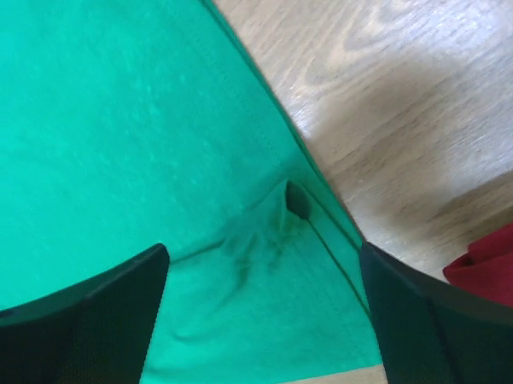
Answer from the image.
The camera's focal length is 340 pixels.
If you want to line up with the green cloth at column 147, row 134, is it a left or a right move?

The green cloth at column 147, row 134? left.

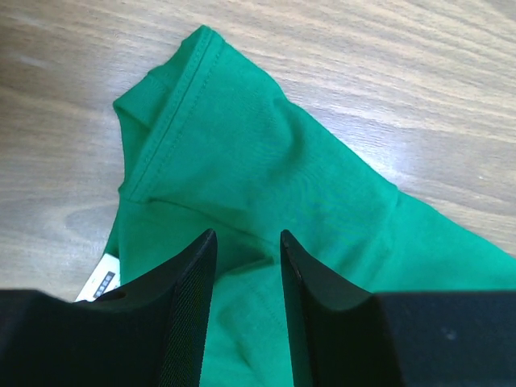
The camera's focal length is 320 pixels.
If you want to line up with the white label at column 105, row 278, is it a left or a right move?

The white label at column 105, row 278? left.

